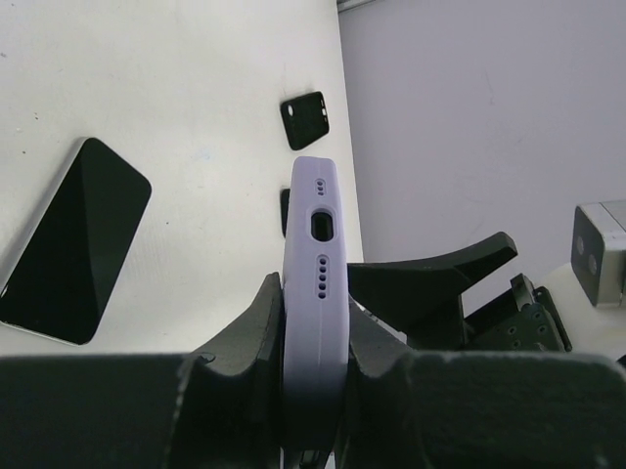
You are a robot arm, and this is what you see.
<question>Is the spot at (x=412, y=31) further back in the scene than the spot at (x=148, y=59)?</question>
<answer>yes</answer>
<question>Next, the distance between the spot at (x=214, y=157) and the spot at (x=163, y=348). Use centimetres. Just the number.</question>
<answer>20.3</answer>
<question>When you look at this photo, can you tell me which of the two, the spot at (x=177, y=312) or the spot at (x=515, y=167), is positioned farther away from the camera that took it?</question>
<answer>spot at (x=515, y=167)</answer>
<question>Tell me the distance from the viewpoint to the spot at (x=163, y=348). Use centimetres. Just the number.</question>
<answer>33.9</answer>
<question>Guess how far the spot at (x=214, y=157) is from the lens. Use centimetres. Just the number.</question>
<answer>41.8</answer>
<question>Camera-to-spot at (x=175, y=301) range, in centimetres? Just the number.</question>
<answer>35.5</answer>
